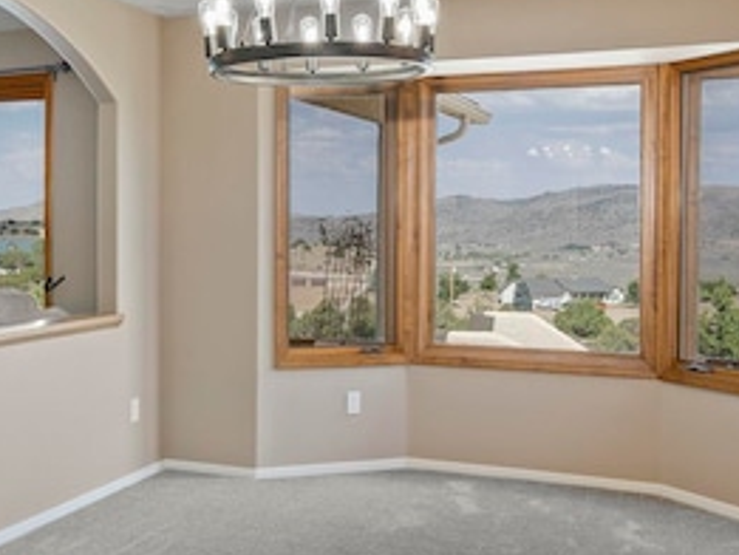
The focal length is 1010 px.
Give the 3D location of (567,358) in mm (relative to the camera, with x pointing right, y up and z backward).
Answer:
(1038, -419, -5454)

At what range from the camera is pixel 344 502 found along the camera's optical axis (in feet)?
16.5

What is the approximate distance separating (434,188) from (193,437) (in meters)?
1.93

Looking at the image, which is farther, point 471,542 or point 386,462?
point 386,462

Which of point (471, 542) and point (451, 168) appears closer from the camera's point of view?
point (471, 542)

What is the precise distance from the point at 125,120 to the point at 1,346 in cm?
146

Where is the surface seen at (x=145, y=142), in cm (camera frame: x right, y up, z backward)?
(-122, 74, -539)

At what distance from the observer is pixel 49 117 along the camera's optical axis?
5.85 metres

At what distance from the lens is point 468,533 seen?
4552 millimetres

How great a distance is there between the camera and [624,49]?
16.0 feet

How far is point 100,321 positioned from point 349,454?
1573 millimetres

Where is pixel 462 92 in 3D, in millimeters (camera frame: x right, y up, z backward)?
(513, 1039, -5614)

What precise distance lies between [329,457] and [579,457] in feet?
4.34

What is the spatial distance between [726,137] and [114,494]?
3.53 m

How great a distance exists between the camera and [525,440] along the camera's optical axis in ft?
18.0

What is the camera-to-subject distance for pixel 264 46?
10.4 ft

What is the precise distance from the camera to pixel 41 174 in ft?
19.6

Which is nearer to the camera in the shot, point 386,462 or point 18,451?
point 18,451

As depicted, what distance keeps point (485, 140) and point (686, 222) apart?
115 centimetres

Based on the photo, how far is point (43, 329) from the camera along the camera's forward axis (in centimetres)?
462

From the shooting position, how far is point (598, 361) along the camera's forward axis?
5.41m
